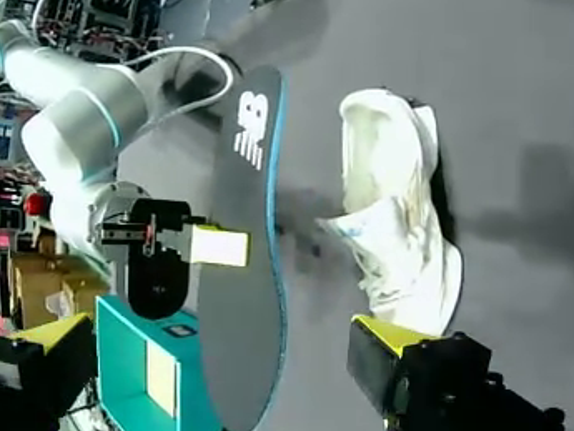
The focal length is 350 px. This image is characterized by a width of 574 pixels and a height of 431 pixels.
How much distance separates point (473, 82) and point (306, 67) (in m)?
0.260

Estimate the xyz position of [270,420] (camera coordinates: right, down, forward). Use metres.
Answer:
(-0.017, 0.351, 0.531)

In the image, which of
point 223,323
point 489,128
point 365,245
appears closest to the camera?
point 223,323

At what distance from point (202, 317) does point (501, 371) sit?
13.00 inches

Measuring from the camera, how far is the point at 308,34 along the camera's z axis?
0.508 m

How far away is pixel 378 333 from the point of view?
0.308ft

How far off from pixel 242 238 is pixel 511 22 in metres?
0.391

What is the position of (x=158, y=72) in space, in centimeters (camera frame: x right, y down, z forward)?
(-32.9, -37.6, 82.7)

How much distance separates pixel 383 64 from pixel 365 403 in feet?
1.487

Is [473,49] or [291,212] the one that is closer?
[473,49]

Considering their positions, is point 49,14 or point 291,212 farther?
point 49,14

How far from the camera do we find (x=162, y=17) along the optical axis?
2.325 m

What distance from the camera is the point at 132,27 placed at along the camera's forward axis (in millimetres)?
2254

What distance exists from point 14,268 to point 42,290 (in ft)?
1.780

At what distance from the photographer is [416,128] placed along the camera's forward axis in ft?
1.077

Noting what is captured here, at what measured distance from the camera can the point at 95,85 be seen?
368 millimetres

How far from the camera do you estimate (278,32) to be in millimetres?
550

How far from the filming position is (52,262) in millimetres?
2939

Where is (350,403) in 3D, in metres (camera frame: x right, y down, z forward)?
(0.096, 0.262, 0.440)

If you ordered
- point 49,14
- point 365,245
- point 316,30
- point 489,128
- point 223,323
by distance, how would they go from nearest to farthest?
point 223,323
point 365,245
point 489,128
point 316,30
point 49,14

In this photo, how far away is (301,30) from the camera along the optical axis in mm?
517

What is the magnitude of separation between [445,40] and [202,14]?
2.064m

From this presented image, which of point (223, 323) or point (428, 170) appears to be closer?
point (223, 323)
